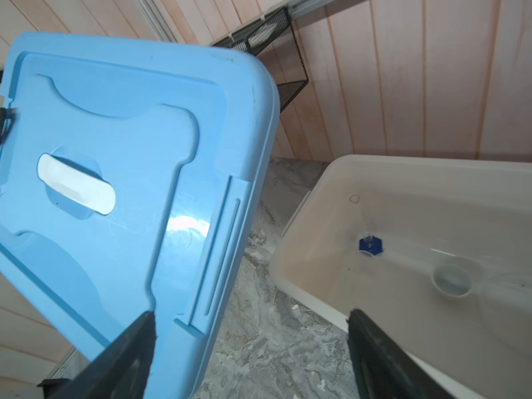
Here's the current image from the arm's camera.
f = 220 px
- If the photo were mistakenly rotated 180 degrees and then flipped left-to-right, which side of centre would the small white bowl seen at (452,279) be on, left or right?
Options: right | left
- right
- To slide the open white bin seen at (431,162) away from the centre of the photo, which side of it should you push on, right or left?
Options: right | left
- left
